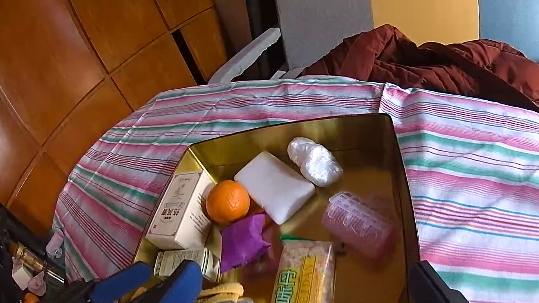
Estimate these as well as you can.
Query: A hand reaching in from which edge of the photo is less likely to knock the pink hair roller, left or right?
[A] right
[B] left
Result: B
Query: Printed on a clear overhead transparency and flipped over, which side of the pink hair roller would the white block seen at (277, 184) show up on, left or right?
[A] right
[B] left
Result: A
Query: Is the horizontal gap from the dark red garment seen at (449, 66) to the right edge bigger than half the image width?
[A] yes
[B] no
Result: B
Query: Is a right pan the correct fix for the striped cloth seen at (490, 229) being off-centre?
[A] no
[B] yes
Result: B
